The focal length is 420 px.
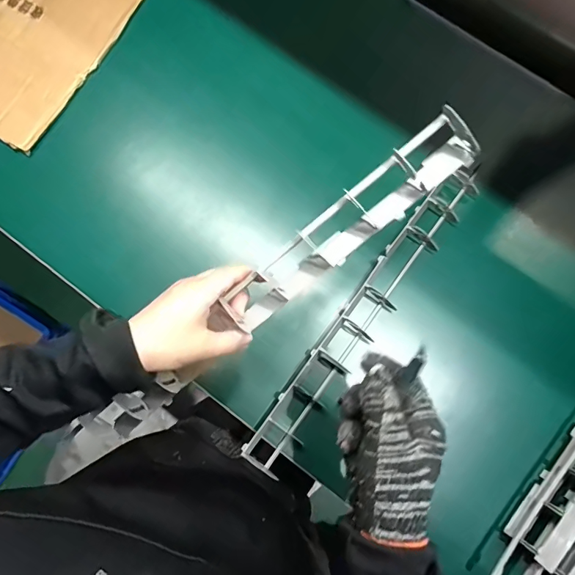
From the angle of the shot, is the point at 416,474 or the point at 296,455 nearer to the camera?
the point at 416,474

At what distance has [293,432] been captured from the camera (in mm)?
482

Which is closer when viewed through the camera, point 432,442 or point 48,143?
point 432,442

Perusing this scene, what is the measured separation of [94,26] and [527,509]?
800 mm

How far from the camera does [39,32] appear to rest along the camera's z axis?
1.898 ft

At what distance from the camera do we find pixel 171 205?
2.388 ft

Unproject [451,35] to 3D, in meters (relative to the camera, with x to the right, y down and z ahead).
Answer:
(0.274, -0.420, 0.706)

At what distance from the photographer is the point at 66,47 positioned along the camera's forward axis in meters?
0.571

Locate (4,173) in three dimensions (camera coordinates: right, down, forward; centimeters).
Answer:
(-36.5, -14.7, 54.4)

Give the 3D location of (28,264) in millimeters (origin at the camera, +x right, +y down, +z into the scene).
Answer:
(-1020, -91, 1664)

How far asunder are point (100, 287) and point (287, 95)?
463 millimetres

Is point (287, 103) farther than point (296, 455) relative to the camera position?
Yes

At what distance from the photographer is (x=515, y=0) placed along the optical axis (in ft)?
2.145

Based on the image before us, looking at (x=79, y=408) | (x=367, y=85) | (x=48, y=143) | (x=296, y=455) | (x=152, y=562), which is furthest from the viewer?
(x=367, y=85)

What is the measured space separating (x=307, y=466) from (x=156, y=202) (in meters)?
0.482

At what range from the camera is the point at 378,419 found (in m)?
0.298

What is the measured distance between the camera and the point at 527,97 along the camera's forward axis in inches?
27.56

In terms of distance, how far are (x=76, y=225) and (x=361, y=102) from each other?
0.539m

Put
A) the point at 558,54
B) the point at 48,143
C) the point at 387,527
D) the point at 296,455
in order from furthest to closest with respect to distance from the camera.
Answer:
the point at 558,54, the point at 48,143, the point at 296,455, the point at 387,527

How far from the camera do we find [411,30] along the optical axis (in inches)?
28.12

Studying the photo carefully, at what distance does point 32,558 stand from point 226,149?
0.656 metres

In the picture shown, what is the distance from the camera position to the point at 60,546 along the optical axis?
20.9 cm

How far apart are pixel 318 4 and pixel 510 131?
15.21 inches
